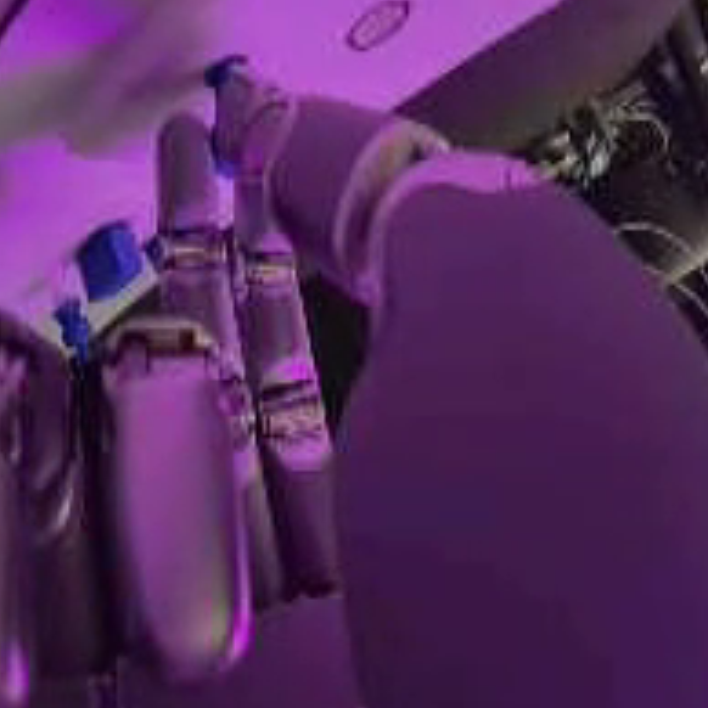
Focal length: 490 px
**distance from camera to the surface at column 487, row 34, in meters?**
about 0.204 meters

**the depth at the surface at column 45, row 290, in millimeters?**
about 187 millimeters

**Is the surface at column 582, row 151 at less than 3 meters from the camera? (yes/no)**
yes

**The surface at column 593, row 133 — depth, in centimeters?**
about 117.4 centimeters

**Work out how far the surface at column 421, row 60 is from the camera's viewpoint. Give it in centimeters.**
about 19.2 centimeters

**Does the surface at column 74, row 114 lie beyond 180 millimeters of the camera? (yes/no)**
no

